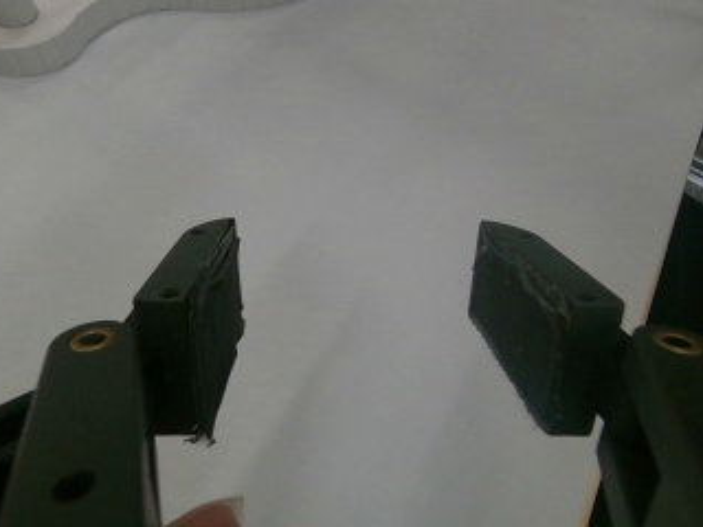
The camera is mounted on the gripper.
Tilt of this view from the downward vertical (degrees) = 30
